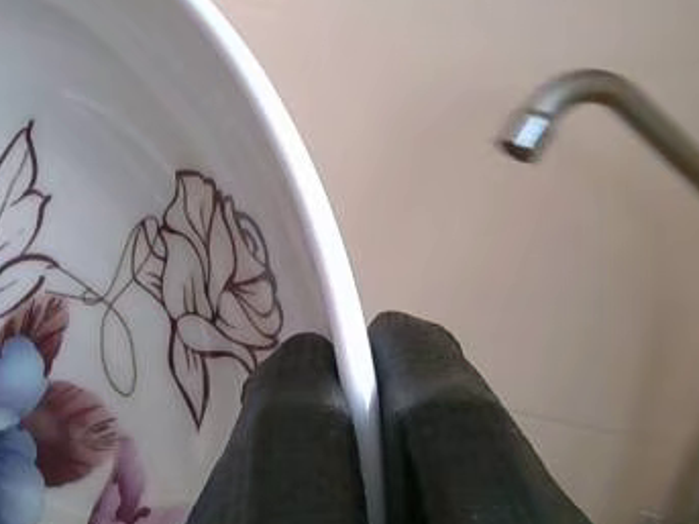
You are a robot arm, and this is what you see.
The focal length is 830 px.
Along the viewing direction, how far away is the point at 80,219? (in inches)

5.2 inches

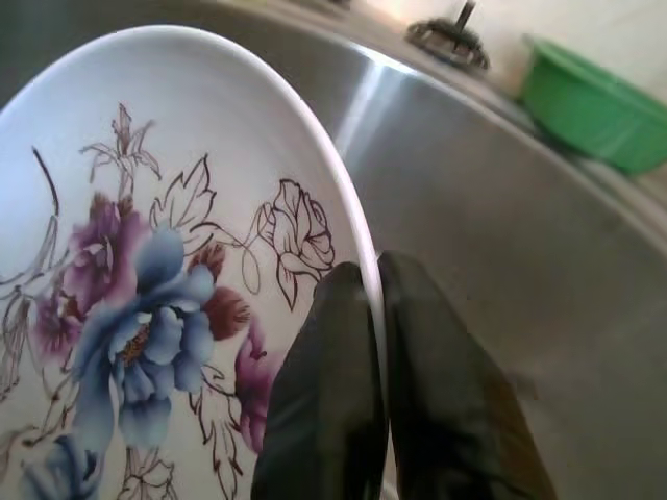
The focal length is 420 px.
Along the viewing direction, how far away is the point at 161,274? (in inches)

5.2 inches

